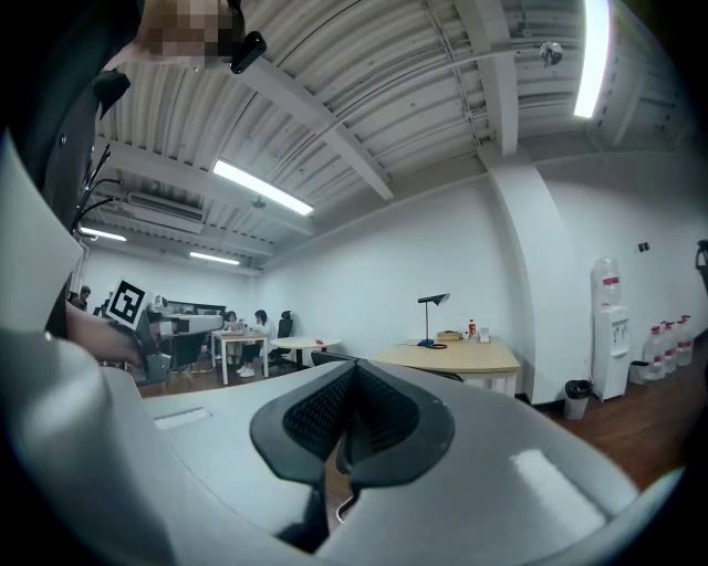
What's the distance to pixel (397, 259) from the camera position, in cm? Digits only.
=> 231
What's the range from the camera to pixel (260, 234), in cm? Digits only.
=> 389
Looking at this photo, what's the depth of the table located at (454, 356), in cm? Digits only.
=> 105
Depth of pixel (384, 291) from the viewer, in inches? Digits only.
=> 93
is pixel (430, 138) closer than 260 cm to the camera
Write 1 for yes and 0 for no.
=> 1
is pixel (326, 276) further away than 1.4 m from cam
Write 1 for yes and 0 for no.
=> 1
